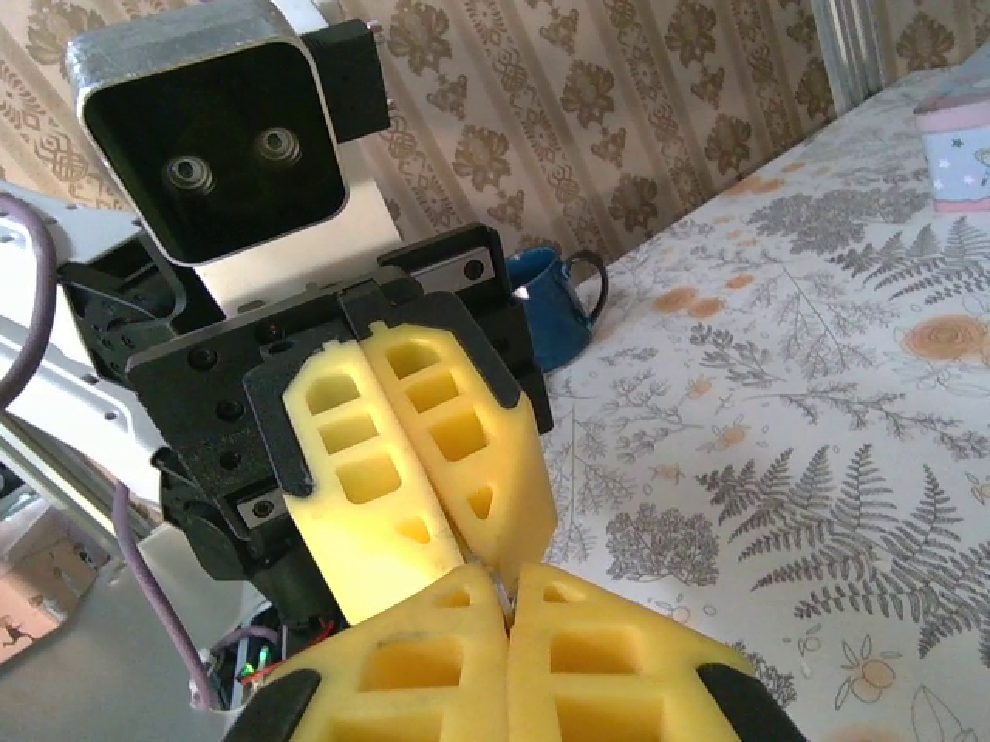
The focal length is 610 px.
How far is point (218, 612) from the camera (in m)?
0.48
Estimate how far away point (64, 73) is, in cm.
53.7
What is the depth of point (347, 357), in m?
0.13
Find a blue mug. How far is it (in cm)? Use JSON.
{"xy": [562, 325], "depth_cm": 50.9}
